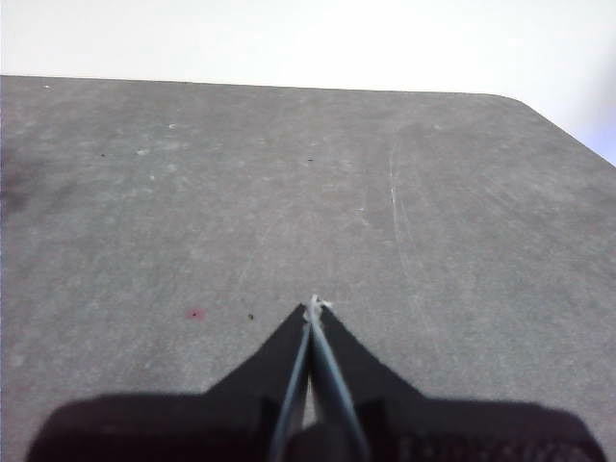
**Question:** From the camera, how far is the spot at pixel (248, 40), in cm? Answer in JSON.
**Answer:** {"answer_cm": 67.4}

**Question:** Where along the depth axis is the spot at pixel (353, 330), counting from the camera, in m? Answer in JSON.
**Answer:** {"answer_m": 0.283}

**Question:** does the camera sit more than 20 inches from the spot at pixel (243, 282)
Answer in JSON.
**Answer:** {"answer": false}

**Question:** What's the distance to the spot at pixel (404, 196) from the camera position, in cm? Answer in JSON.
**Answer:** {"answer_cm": 43.9}

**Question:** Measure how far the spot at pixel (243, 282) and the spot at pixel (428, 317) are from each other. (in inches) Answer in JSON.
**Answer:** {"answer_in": 5.2}

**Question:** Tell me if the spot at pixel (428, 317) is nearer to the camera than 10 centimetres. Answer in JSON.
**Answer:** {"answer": false}

